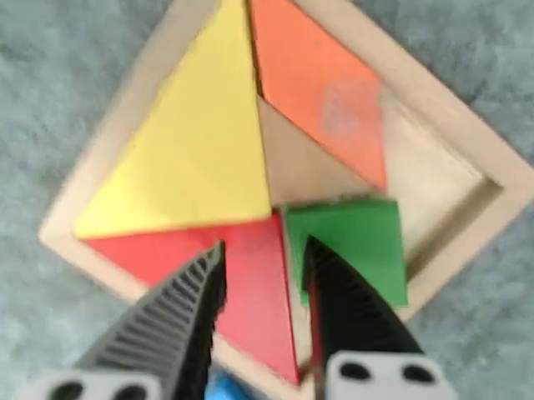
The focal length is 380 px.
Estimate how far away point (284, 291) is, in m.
0.135
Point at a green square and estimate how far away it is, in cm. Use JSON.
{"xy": [350, 242], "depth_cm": 12.1}
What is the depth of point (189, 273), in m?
0.108
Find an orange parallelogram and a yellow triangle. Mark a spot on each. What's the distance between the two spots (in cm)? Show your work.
Orange parallelogram: pixel (321, 92), depth ≈ 10.6 cm
Yellow triangle: pixel (196, 158), depth ≈ 11.9 cm
Gap in the image plane ≈ 4.1 cm
Depth gap = 11.9 − 10.6 = 1.3 cm
Straight-line distance = √(gap in the image plane² + depth gap²) = √(4.1² + 1.3²) = 4.3 cm
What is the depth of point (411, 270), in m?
0.129
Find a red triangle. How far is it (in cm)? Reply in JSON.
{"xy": [254, 287], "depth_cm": 13.5}
